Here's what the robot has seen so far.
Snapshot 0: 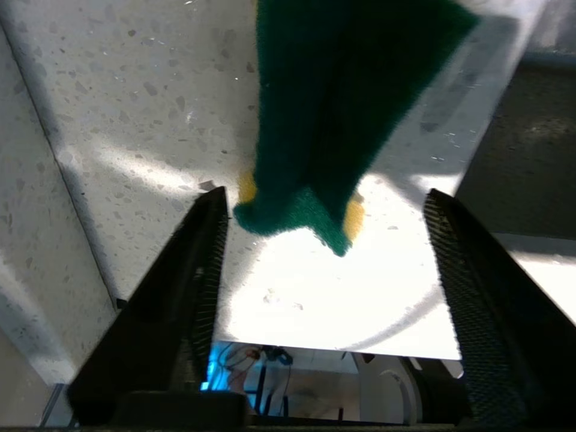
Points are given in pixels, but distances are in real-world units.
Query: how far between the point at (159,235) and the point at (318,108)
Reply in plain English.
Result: roughly 9.8 cm
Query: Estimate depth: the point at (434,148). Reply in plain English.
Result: Estimated at 13.8 cm.
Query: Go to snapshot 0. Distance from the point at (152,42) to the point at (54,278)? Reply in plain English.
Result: My estimate is 10.3 cm.
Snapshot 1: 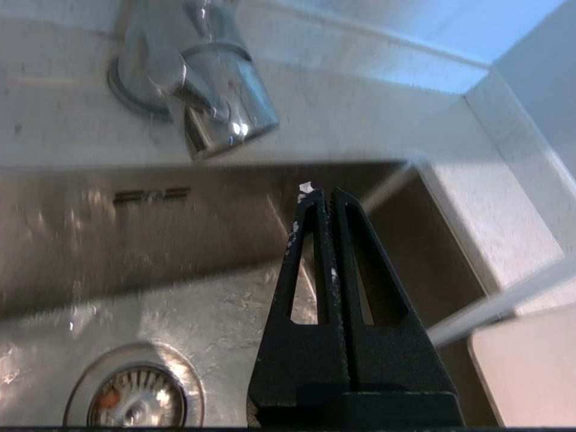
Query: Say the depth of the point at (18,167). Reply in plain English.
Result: It's about 21.7 cm away.
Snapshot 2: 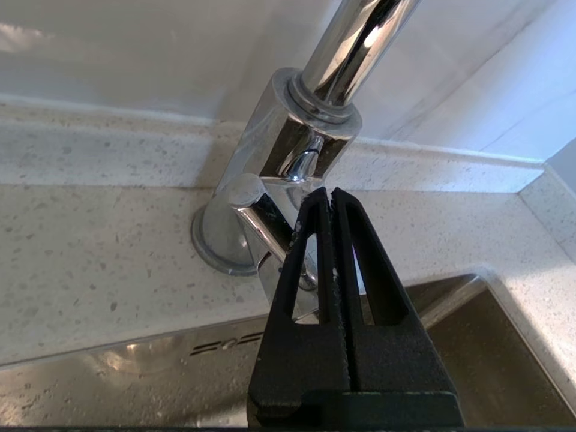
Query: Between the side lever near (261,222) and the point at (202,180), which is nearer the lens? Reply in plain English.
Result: The side lever near (261,222) sits closer.
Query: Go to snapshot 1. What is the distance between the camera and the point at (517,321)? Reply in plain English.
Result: 36.7 cm.
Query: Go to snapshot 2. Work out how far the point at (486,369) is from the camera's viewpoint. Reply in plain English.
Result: The depth is 38.4 cm.
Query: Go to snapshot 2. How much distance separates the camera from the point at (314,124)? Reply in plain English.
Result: Around 16.4 cm.
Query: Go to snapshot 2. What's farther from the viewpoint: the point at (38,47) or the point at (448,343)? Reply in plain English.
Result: The more distant is the point at (448,343).
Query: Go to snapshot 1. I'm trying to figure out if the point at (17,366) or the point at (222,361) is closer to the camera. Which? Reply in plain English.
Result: Closer: the point at (17,366)
